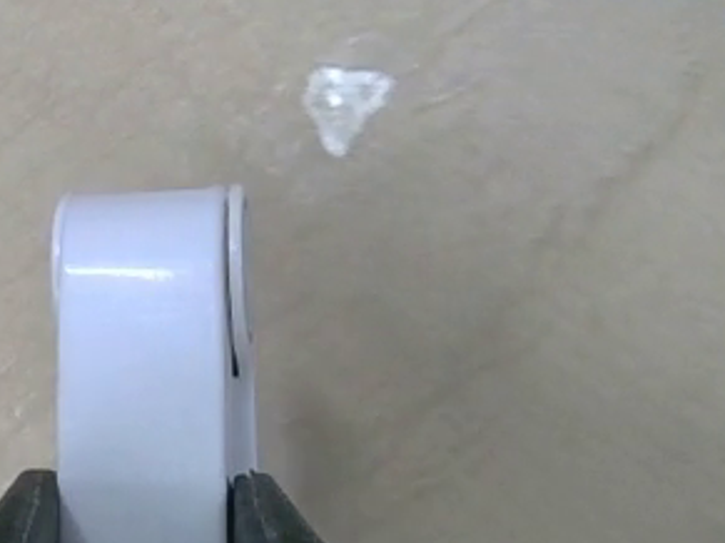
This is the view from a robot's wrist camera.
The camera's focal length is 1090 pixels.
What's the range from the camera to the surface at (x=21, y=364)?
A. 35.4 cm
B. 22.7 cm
B

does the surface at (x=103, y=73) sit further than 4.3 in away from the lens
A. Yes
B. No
A

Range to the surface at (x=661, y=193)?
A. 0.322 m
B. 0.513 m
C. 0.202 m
C

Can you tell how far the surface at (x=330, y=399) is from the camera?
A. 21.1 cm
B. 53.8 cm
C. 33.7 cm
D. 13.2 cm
A

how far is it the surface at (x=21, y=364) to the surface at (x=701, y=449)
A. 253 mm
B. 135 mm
B

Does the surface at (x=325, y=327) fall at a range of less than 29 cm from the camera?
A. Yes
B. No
A

